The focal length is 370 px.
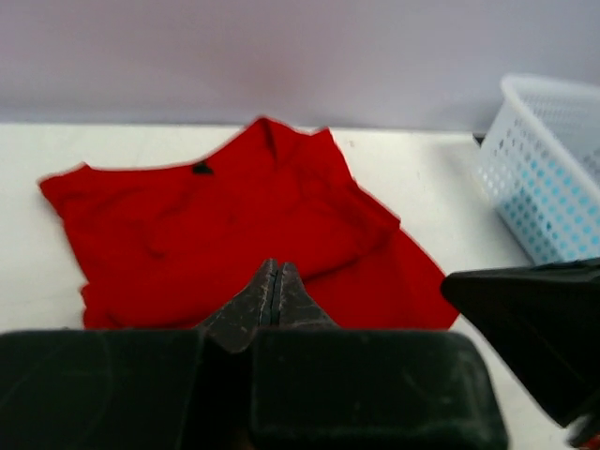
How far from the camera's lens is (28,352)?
3.3 cm

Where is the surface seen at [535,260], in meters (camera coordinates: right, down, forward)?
(0.245, 0.032, 0.368)

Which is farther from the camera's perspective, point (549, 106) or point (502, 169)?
point (549, 106)

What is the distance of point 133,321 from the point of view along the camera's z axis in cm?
21.2

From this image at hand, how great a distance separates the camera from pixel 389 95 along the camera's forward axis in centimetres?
40.4

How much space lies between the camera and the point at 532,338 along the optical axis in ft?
0.549

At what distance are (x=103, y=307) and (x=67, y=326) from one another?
21mm

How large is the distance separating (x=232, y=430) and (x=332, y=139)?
331 millimetres

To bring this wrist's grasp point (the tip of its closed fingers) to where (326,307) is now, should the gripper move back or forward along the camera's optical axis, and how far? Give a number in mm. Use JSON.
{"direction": "forward", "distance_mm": 119}

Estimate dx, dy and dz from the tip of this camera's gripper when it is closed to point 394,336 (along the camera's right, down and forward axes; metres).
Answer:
(0.015, -0.007, -0.115)

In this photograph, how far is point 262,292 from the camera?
107 millimetres

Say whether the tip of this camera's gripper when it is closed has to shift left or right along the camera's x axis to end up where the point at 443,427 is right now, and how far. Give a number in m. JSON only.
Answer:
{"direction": "right", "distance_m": 0.017}

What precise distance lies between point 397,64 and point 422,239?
0.178 m

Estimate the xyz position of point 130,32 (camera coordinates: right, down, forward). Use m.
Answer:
(-0.116, -0.140, 0.261)

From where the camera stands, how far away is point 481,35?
1.223ft

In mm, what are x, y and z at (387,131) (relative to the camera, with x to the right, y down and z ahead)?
(112, -114, 434)

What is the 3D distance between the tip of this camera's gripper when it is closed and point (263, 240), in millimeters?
130

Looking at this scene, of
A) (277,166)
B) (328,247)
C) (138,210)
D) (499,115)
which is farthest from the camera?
(499,115)

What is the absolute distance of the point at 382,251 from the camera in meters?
0.304

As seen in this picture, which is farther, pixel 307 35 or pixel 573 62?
pixel 573 62

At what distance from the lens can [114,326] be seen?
0.211 metres

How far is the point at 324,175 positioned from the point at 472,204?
18.7cm

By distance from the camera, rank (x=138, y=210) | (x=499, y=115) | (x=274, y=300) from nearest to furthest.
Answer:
(x=274, y=300)
(x=138, y=210)
(x=499, y=115)

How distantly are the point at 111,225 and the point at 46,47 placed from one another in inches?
5.16

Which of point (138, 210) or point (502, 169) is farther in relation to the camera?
point (502, 169)

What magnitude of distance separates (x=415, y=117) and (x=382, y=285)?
25.7cm

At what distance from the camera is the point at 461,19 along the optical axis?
34.7 cm
